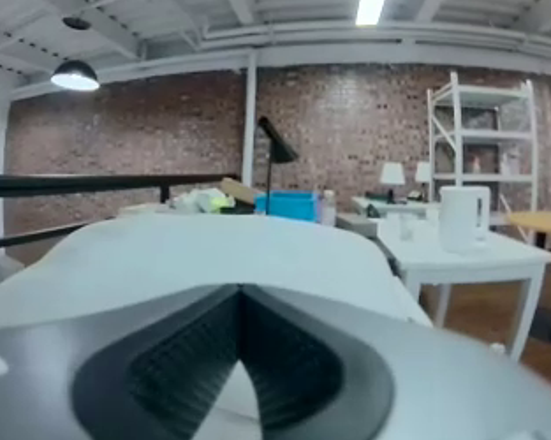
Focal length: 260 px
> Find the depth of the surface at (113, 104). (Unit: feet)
I'd estimate 11.1 ft.
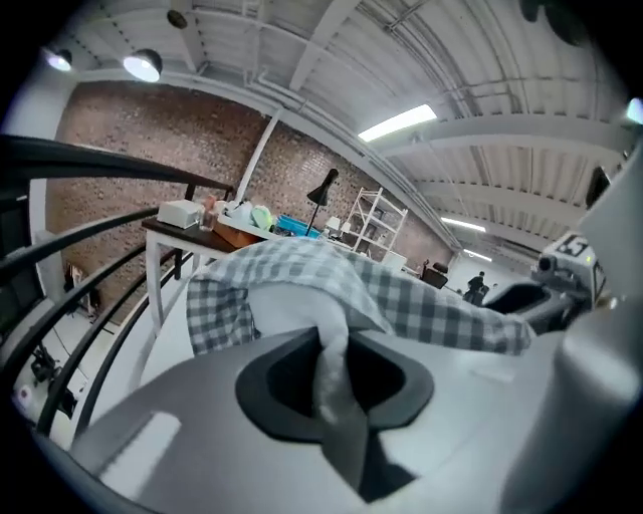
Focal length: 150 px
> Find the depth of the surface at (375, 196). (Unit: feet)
I'd estimate 8.9 ft.
